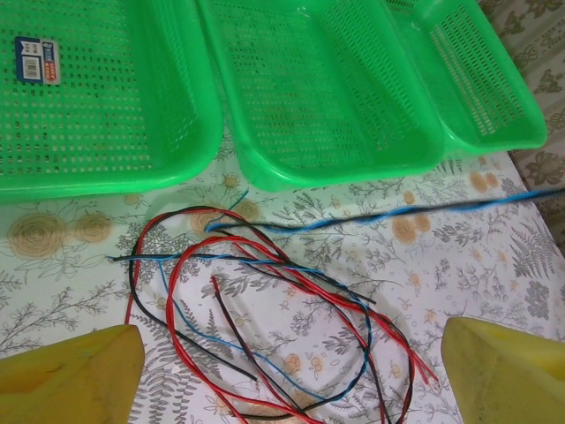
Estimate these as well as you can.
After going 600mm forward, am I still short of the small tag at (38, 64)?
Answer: no
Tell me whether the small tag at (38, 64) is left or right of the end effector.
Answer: left
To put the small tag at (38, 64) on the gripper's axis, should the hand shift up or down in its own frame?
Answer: up
